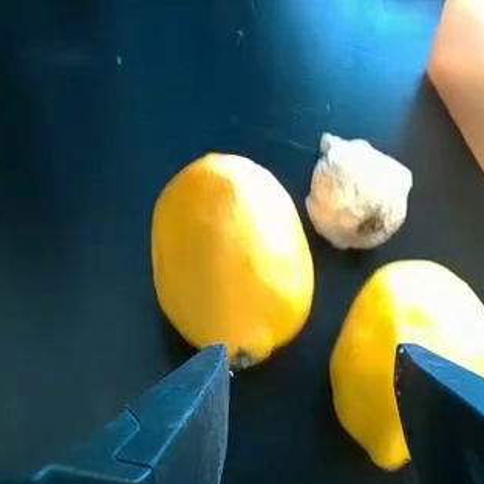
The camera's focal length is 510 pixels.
How far away does the garlic bulb at (357, 189) sit from the point where this was shot? Roughly is fine. Answer in a sentence.
From the viewpoint of this photo, the garlic bulb at (357, 189) is 7 inches away.
Is the garlic bulb at (357, 189)'s width under 2 inches?
Yes
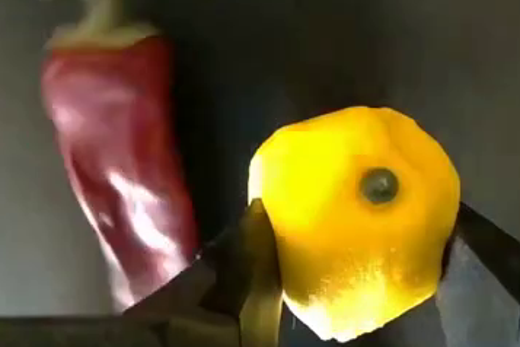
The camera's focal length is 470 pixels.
How far away does the dark red chili at (120, 166) sit from the point where this was shot? Roughly is fine. Answer in a sentence.
From the viewpoint of this photo, the dark red chili at (120, 166) is 5 inches away.
Is the yellow lemon at (351, 217)'s width under 0.6 inches?
No
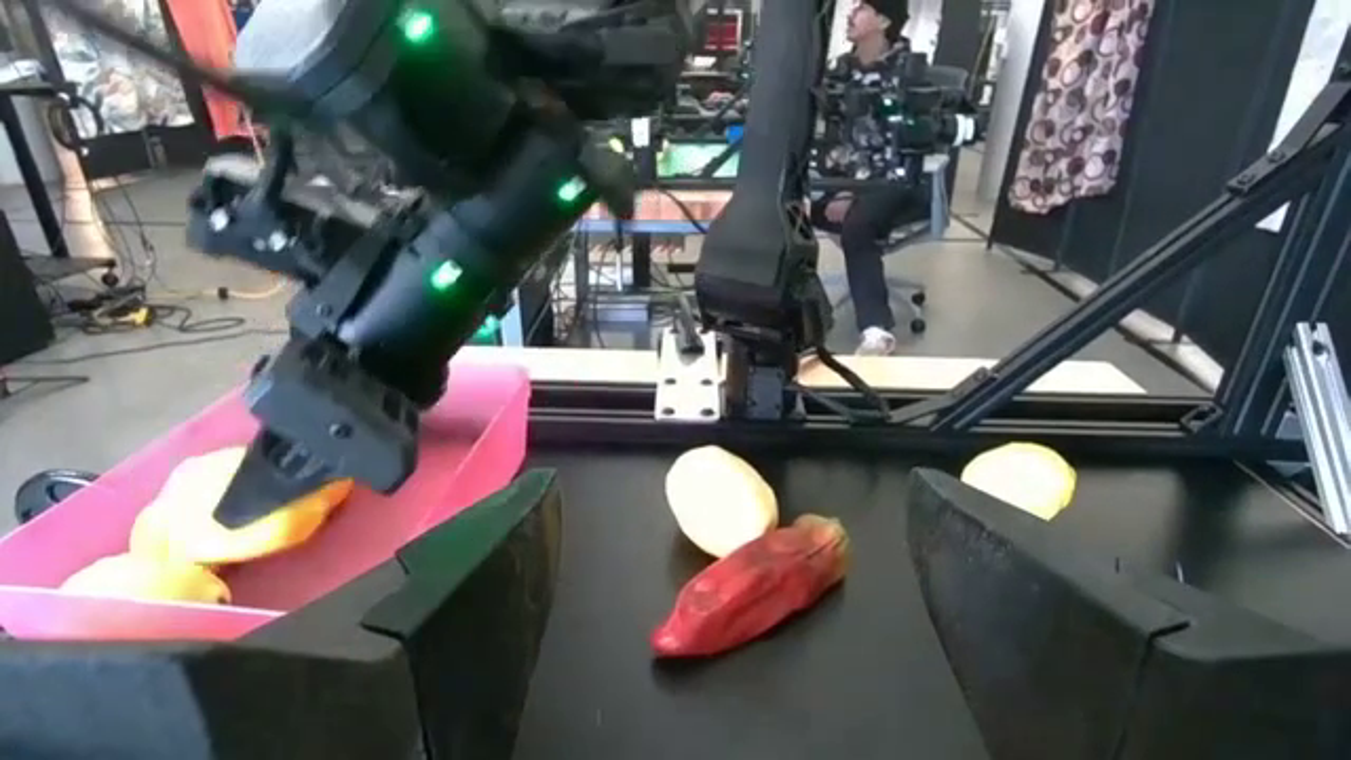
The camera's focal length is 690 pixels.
How far away does the table at (655, 592) sit from the point where this was shot? Roughly is fine. Answer in a sentence.
From the viewpoint of this photo, the table at (655, 592) is 15 inches away.
Is the red chili at (758, 585)'s width under 2.1 inches?
Yes
